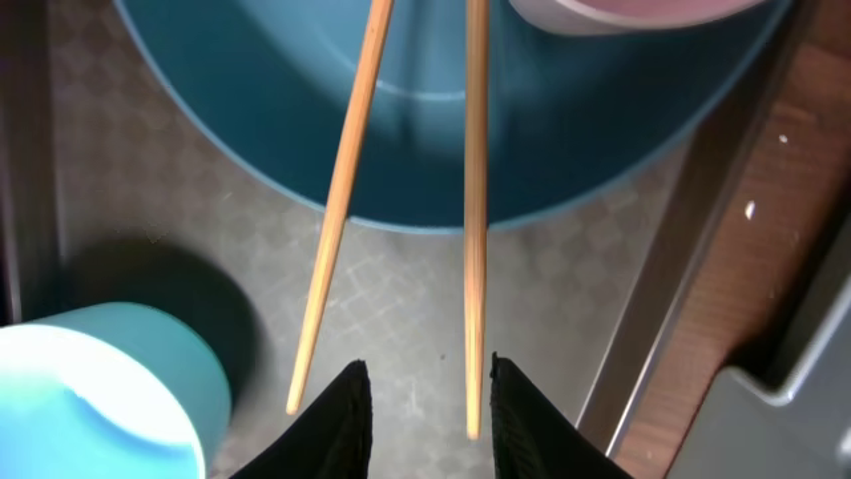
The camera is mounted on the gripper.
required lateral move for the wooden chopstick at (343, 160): left
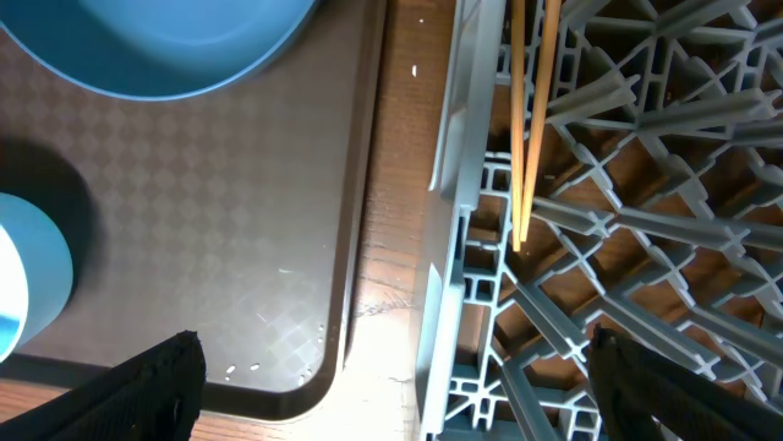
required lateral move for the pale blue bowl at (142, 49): left
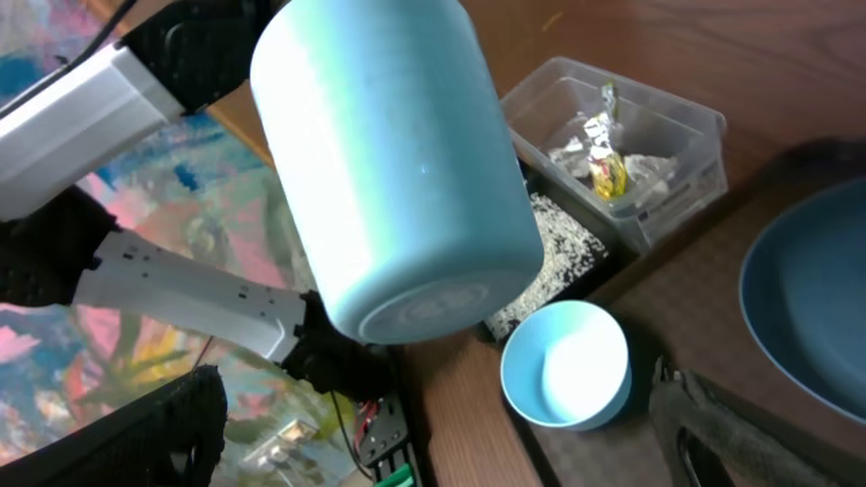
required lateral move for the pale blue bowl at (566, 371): right
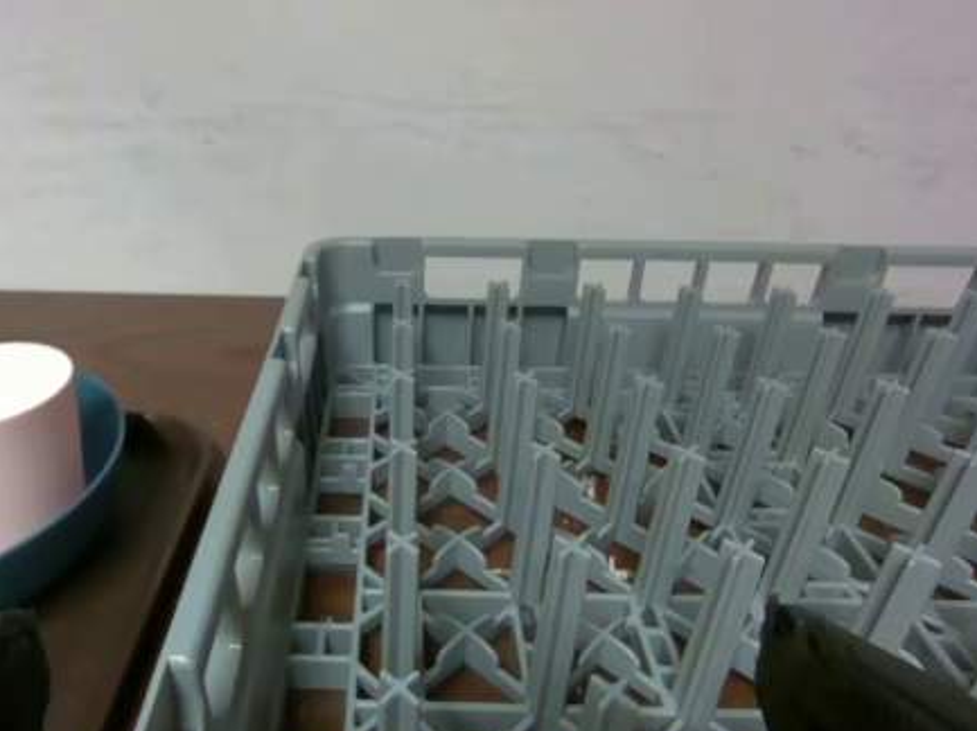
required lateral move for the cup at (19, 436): left
